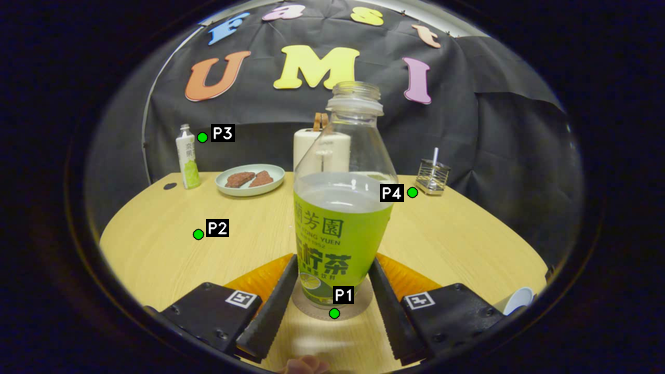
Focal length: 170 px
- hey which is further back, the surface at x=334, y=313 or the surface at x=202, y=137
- the surface at x=202, y=137
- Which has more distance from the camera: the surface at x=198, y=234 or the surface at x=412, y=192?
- the surface at x=412, y=192
